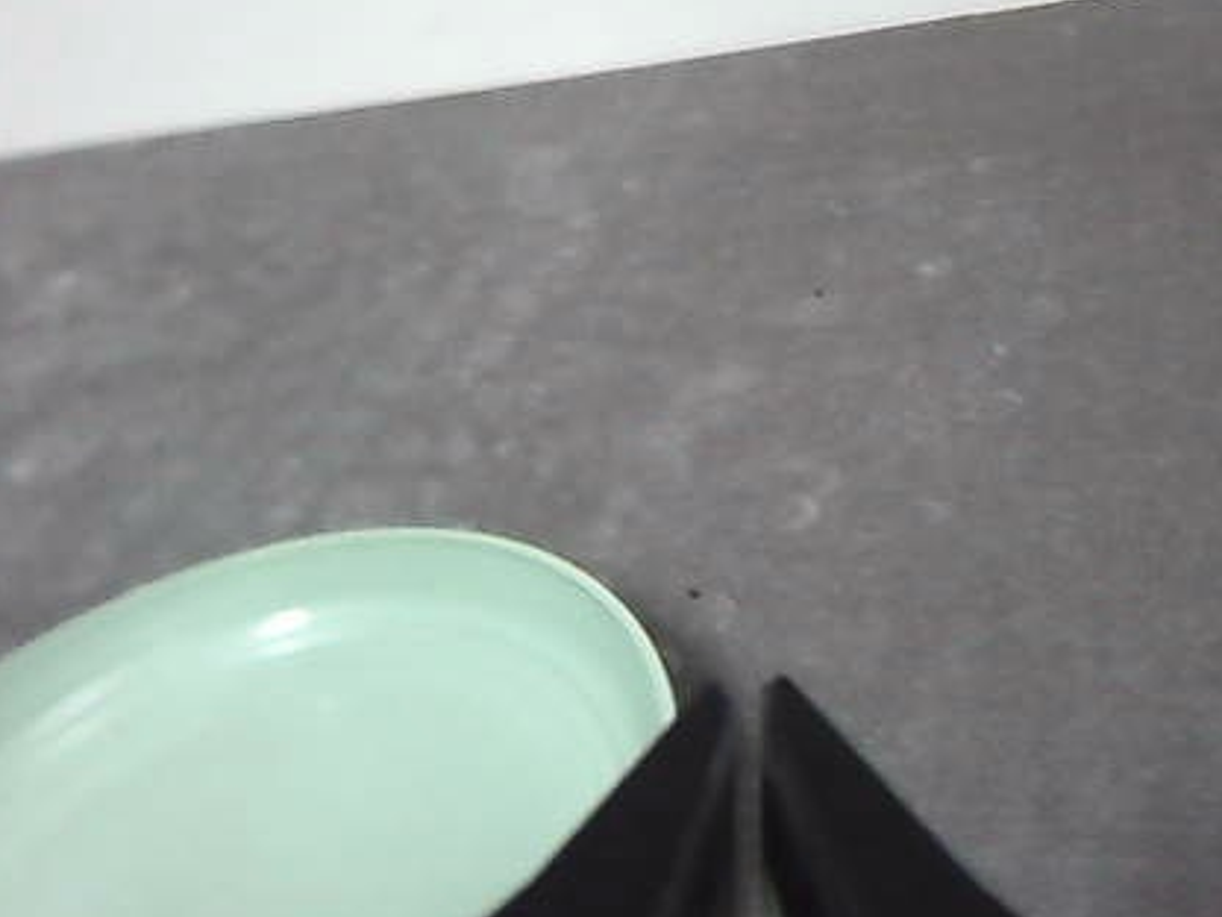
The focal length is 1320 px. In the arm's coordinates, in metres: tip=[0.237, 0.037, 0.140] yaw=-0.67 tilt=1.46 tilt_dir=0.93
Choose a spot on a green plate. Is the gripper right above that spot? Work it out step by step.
Green plate: at (218, 824)
Where the gripper would land: below the image
Offset right in the image ≈ -0.148 m
Offset up in the image ≈ 0.128 m
Image right, in the arm's axes = (cos(yaw), sin(yaw)) = (cos(-0.67), sin(-0.67)) = (0.784, -0.621)
Image up, in the arm's axes = (-sin(yaw), cos(yaw)) = (0.621, 0.784)
Move = offset right × image right + offset up × image up = -0.148 × (0.784, -0.621) + 0.128 × (0.621, 0.784) = (-0.037, 0.192) m
Goal = tip + move = (0.237, 0.037) + (-0.037, 0.192) = (0.200, 0.229) m
Length of the move = √((-0.037)² + 0.192²) = 0.196 m
Lined up (within 0.02 m)? 0.196 ≥ 0.02, so no
